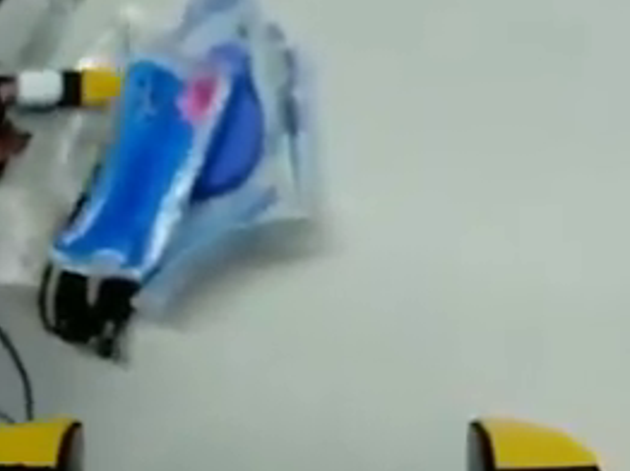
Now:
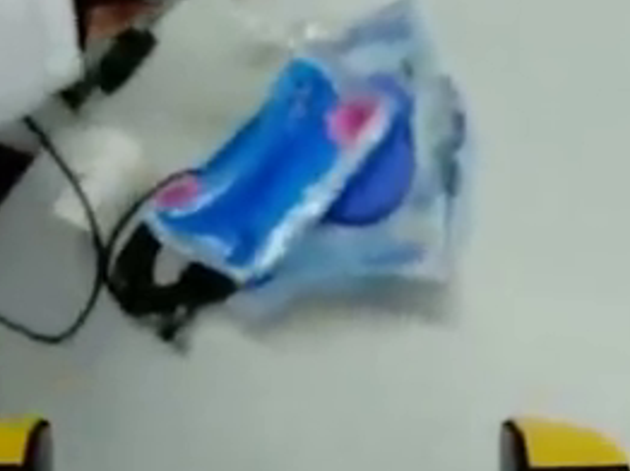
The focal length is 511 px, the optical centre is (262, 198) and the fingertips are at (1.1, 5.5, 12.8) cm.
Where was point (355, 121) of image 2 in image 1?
[203, 97]
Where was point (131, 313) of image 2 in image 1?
[77, 345]
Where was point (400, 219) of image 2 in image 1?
[260, 171]
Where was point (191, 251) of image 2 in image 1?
[91, 269]
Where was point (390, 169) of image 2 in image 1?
[241, 128]
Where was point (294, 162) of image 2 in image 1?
[158, 155]
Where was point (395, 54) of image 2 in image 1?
[230, 20]
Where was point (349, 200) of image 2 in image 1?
[211, 171]
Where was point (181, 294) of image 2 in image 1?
[107, 311]
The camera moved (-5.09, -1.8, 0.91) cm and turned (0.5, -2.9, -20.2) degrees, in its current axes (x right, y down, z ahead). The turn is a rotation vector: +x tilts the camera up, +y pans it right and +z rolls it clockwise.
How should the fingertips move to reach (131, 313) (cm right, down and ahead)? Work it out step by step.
Match in image 1: (77, 345)
Lens distortion: too large to triangulate
Estimated depth ≈ 29.3 cm
Right of the camera ≈ -7.8 cm
Down from the camera ≈ 6.9 cm
Offset = (right, down, depth) − fingertips = (-7.8, 6.9, 29.3) − (1.1, 5.5, 12.8) = (-8.9, 1.4, 16.5) cm
Would closing now pinch that exact spot? no
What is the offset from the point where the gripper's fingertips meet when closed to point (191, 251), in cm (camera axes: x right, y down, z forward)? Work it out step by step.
Match in image 1: (91, 269)
Lens distortion: too large to triangulate
Estimated depth ≈ 25.1 cm
Right of the camera = (x − centre x) × depth ÷ focal length = (191 − 262) × 25.1 ÷ 511 = -3.5 cm
Down from the camera = (y − centre y) × depth ÷ focal length = (251 − 198) × 25.1 ÷ 511 = 2.6 cm
Offset = (right, down, depth) − fingertips = (-3.5, 2.6, 25.1) − (1.1, 5.5, 12.8) = (-4.6, -2.9, 12.3) cm
Would closing now pinch that exact spot? no
